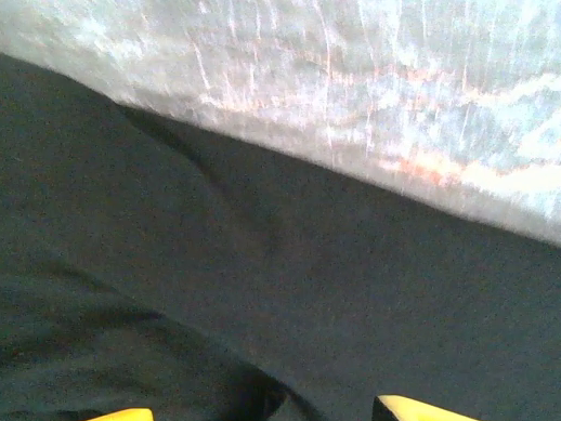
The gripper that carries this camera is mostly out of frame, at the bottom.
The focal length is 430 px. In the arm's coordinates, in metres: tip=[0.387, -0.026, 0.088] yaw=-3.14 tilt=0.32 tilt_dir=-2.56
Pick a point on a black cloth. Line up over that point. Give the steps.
Black cloth: at (118, 259)
Spot straight below the gripper: (211, 298)
Error right in the picture ≈ -0.033 m
Error up in the picture ≈ 0.019 m
Picture right, in the arm's axes = (cos(yaw), sin(yaw)) = (cos(-3.14), sin(-3.14)) = (-1.000, -0.002)
Picture up, in the arm's axes = (-sin(yaw), cos(yaw)) = (0.002, -1.000)
Move = error right × picture right + error up × picture up = -0.033 × (-1.000, -0.002) + 0.019 × (0.002, -1.000) = (0.033, -0.019) m
New position = tip + move = (0.387, -0.026) + (0.033, -0.019) = (0.420, -0.045) m
Length of the move = √(0.033² + (-0.019)²) = 0.038 m
Lined up to begin with (within 0.02 m)? 0.038 ≥ 0.02, so no
